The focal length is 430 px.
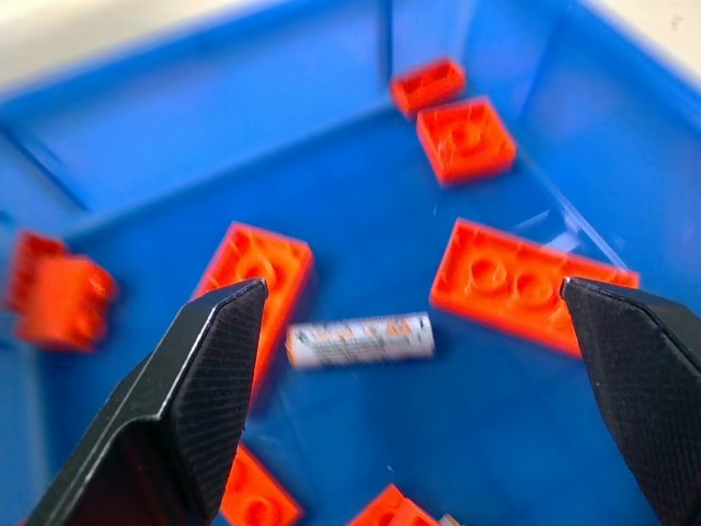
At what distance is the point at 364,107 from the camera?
7.71 inches

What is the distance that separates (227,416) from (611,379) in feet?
0.235

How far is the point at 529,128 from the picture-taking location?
17.9 cm

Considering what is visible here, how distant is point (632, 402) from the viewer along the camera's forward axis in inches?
2.97

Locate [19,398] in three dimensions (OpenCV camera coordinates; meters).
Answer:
(-0.108, 0.045, 0.141)

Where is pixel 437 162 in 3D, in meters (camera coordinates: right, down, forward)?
(0.038, -0.041, 0.176)

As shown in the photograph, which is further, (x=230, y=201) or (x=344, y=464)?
(x=230, y=201)

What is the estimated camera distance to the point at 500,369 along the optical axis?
0.468 feet

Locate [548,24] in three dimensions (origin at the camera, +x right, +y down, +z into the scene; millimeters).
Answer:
(72, -85, 152)

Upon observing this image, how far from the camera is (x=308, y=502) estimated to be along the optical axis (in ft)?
0.425

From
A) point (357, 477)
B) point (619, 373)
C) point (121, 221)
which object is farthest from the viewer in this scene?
point (121, 221)

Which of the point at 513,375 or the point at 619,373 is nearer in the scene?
the point at 619,373

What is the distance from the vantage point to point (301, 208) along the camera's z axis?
17.6 centimetres

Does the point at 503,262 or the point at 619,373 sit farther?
the point at 503,262

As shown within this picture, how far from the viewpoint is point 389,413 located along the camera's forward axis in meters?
0.140

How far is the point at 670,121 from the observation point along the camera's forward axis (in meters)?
0.123

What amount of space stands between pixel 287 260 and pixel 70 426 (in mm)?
93

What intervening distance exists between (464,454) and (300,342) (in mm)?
62

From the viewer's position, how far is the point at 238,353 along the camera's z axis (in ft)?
0.265

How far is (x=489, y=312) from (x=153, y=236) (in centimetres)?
13.3

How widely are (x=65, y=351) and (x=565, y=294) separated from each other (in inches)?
6.51

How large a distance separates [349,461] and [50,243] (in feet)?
0.451

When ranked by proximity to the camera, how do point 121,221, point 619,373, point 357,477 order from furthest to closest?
point 121,221, point 357,477, point 619,373
